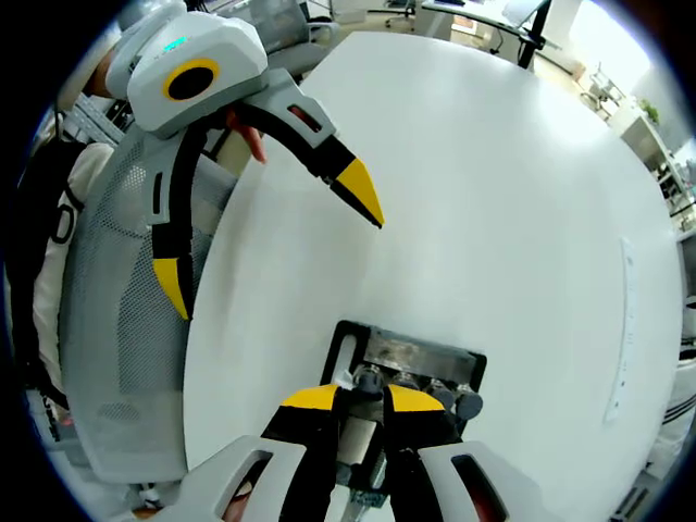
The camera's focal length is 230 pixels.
If you stretched a string from the spot at pixel (x=297, y=383) straight to the stopper @ (x=369, y=382), how long would it be?
A: 92 mm
B: 28 mm
C: 168 mm
D: 51 mm
Answer: A: 92 mm
the camera and the spot at pixel (x=232, y=269) more than 400 mm apart?
A: No
B: Yes
Answer: A: No
Identify whichever of the spot at pixel (x=335, y=261) and the stopper @ (x=369, y=382) lies farther from the camera.
A: the spot at pixel (x=335, y=261)
B: the stopper @ (x=369, y=382)
Answer: A: the spot at pixel (x=335, y=261)
Estimate the distance that separates the spot at pixel (x=232, y=269) and the dark green vise @ (x=420, y=353).
A: 104 mm
B: 195 mm
C: 56 mm
Answer: B: 195 mm
Checking: how far is the spot at pixel (x=335, y=261) from the spot at pixel (x=508, y=330)?
A: 176 mm
B: 96 mm
Answer: A: 176 mm
Identify the one closer to the camera: the dark green vise @ (x=420, y=353) or the spot at pixel (x=297, y=383).
A: the dark green vise @ (x=420, y=353)
B: the spot at pixel (x=297, y=383)
Answer: A: the dark green vise @ (x=420, y=353)
